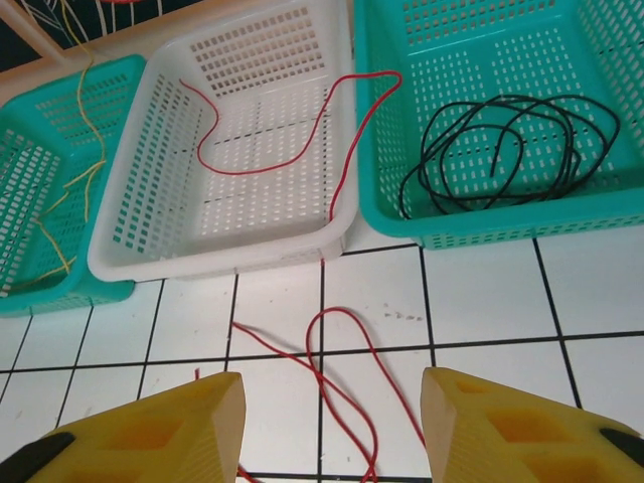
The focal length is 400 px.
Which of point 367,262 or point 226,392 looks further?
point 367,262

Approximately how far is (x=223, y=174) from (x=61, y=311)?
0.882 feet

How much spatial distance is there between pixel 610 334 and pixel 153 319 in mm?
438

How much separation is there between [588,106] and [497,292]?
21.7cm

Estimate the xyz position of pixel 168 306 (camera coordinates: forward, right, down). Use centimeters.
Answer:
(45.0, -17.4, 6.9)

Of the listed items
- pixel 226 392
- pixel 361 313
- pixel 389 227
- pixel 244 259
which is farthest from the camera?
pixel 361 313

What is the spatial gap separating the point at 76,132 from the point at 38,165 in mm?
76

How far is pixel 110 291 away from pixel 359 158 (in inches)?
12.46

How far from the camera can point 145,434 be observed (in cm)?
7.0

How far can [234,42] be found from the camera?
511mm

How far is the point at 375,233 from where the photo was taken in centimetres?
40.7

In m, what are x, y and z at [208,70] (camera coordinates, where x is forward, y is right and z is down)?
(0.541, -0.155, -0.239)

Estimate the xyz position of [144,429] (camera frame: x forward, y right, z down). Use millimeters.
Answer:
(70, -32, 33)

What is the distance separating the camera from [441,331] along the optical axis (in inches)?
13.50

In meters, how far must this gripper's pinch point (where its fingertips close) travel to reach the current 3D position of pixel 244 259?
0.233

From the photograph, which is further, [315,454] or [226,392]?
[315,454]

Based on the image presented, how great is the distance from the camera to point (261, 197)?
47.7cm

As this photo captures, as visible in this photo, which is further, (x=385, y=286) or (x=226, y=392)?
(x=385, y=286)

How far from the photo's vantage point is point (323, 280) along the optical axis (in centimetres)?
40.3

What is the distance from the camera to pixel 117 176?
0.417 metres

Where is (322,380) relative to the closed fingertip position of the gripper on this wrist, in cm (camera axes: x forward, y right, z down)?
(26.3, -0.1, 8.7)

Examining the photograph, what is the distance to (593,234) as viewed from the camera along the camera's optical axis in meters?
0.339

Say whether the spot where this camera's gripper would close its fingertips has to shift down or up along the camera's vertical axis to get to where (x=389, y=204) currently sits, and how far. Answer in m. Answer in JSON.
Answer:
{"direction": "up", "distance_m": 0.068}

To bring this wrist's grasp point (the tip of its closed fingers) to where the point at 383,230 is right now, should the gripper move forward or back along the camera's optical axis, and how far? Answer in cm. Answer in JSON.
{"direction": "forward", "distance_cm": 19.3}

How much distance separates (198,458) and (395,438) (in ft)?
0.952

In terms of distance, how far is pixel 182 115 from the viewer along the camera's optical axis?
526 mm

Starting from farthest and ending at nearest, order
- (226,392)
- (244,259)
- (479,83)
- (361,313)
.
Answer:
(479,83)
(361,313)
(244,259)
(226,392)
